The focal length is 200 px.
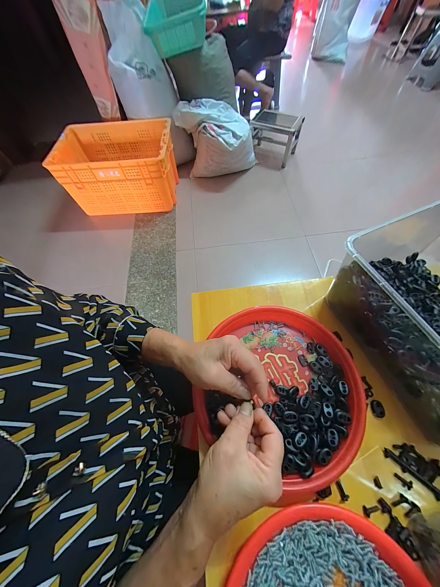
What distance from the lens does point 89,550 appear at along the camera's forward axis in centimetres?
14.5

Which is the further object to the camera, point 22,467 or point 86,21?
point 86,21

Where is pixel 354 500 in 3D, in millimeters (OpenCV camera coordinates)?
(167, 257, 250)

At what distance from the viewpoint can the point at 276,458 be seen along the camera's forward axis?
192 millimetres

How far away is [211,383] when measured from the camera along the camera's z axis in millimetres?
221

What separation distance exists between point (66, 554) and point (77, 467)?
48mm

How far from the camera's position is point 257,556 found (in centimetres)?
22.4

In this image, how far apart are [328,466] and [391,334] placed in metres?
0.188

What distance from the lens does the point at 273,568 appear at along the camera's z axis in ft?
0.727

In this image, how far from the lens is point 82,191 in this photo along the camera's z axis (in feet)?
3.588

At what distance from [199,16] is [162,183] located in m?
0.703

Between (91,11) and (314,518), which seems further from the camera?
(91,11)

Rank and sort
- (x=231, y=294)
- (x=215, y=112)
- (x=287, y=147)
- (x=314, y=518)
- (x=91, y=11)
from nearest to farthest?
1. (x=314, y=518)
2. (x=231, y=294)
3. (x=91, y=11)
4. (x=215, y=112)
5. (x=287, y=147)

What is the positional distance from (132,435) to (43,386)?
9.7 cm

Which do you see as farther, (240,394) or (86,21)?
(86,21)

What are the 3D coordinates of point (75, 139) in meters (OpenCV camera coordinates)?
(-0.819, -0.868, 1.136)

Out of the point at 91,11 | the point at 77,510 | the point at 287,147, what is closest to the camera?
the point at 77,510

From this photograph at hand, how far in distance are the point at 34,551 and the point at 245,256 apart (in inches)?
46.22

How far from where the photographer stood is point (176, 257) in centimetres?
111.4

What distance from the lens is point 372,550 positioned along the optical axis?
0.730 ft

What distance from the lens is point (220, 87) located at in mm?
1318

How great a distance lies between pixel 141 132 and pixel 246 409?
151.8 cm

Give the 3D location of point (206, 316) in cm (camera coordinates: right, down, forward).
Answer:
(-2.9, 4.9, 41.8)
